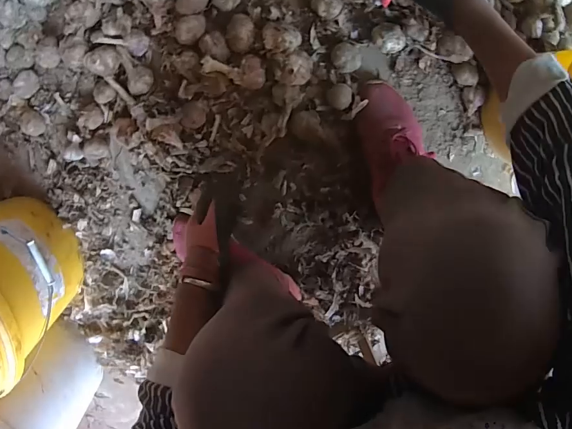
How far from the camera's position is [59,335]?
0.693 m

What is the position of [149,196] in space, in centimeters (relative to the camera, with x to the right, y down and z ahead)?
(-23.7, -3.1, 65.9)

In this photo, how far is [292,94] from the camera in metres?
0.572

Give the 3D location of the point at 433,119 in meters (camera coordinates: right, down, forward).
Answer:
(0.256, -0.152, 0.625)

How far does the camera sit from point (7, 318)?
1.345 ft

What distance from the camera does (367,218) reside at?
671 mm

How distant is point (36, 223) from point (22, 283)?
0.139 meters

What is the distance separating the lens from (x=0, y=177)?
63.1 centimetres

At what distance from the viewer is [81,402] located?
69.2 centimetres

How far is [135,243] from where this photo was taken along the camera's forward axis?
2.274 feet

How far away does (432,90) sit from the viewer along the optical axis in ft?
1.990

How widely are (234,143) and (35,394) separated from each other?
0.567 meters

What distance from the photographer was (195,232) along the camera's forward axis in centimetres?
51.4

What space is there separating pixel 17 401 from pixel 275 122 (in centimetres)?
64.0

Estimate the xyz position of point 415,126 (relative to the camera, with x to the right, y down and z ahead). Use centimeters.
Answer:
(20.8, -13.1, 58.9)
